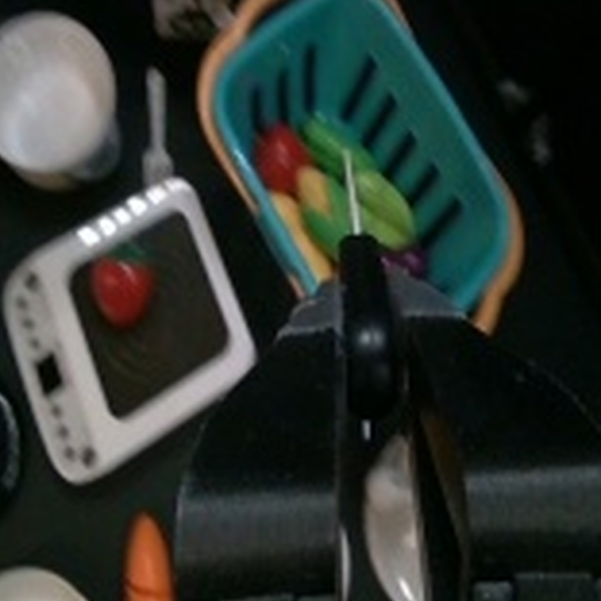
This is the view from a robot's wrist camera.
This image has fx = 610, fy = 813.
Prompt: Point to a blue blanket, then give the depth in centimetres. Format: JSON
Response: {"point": null, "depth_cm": null}

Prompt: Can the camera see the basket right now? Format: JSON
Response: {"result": true}

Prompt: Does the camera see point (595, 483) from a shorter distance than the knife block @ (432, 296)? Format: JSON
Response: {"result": null}

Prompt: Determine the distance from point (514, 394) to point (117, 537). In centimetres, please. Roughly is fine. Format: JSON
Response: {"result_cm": 50}

